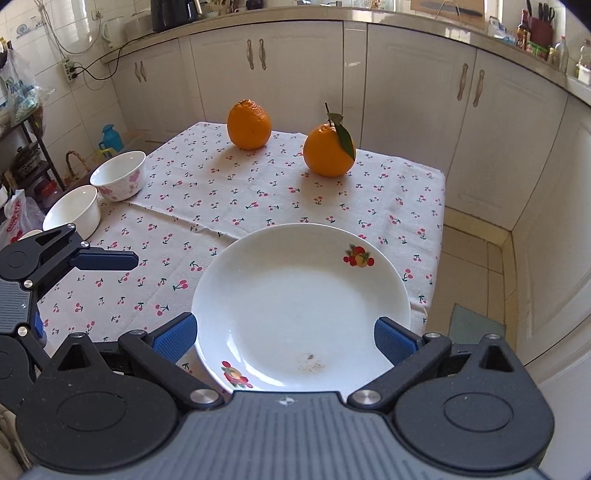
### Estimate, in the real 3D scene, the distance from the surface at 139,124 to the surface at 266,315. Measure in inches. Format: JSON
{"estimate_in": 75.7}

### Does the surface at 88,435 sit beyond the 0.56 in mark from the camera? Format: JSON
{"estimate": true}

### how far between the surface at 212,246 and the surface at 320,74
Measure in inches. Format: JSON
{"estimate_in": 35.8}

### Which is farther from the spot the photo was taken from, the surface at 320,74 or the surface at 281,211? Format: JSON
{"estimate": "surface at 320,74"}

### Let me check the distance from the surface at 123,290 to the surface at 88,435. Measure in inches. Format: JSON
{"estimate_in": 11.9}

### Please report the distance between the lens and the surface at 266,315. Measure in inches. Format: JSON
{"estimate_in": 10.0}

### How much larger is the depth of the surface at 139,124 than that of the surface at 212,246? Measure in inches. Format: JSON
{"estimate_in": 49.2}

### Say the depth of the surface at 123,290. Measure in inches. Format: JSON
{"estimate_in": 11.4}

